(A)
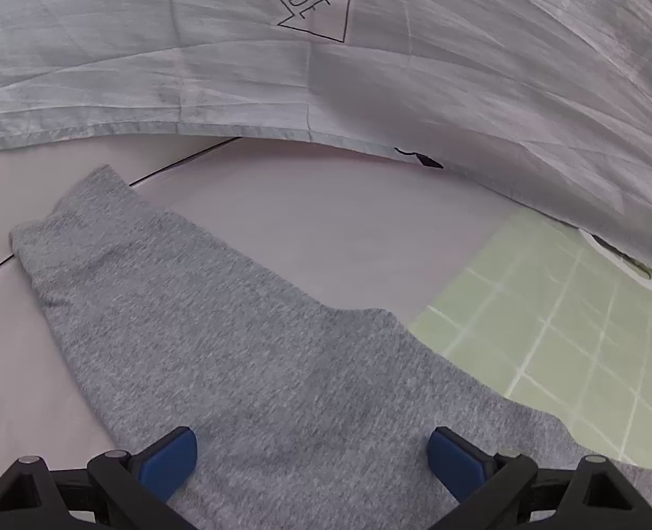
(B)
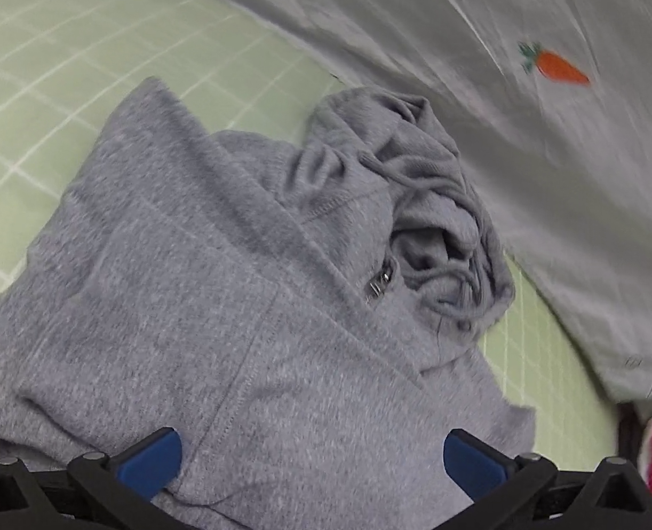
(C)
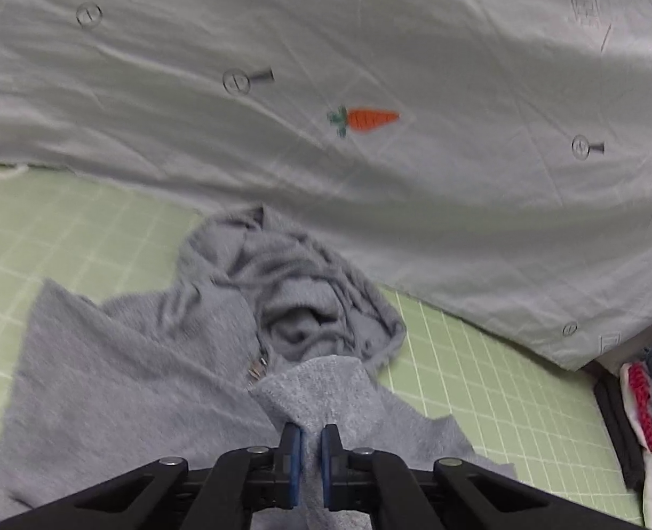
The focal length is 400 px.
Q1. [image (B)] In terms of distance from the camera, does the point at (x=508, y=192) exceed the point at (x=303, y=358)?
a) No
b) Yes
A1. b

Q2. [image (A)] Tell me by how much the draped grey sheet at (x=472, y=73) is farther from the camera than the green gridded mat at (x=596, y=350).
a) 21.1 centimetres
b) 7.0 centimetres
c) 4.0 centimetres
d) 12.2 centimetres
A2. b

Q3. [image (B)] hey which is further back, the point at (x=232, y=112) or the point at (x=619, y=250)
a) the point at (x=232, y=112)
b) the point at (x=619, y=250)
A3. b

